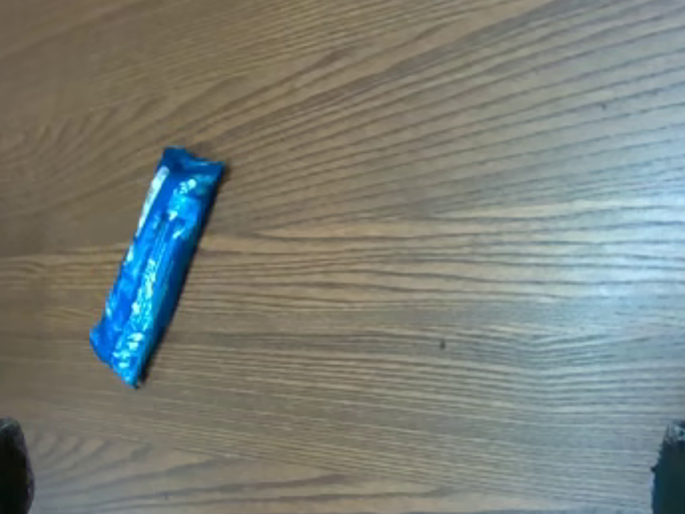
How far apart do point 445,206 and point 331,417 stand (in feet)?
0.52

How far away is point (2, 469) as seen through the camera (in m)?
0.09

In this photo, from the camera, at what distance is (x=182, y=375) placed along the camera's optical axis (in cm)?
50.6

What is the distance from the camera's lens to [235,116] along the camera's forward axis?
1.592 feet

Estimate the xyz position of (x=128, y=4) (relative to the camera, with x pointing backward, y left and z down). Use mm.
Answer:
(-554, 189, -222)

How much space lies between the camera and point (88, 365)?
56.5cm

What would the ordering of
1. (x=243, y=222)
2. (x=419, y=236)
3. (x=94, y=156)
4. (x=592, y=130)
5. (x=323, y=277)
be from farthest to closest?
(x=94, y=156), (x=243, y=222), (x=323, y=277), (x=419, y=236), (x=592, y=130)

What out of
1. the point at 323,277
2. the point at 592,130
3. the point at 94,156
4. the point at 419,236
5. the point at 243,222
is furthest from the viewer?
the point at 94,156

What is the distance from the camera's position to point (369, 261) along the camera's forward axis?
1.387ft

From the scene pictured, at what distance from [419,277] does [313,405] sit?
11.6cm

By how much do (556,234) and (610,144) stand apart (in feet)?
0.18

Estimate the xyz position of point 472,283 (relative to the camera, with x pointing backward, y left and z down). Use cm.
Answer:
(-38.6, -7.7, 1.6)

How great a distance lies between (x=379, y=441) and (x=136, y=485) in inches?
9.08

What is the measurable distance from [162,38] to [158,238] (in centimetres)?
17.7

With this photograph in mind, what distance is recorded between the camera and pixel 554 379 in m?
0.36

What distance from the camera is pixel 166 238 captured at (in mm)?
478

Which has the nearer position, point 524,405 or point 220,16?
point 524,405

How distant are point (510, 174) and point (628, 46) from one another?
3.64 inches

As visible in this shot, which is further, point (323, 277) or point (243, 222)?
point (243, 222)

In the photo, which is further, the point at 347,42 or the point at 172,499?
the point at 172,499

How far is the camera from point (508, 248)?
376mm

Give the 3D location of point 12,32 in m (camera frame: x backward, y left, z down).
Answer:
(-0.644, 0.338, -0.230)

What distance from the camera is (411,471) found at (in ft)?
1.33
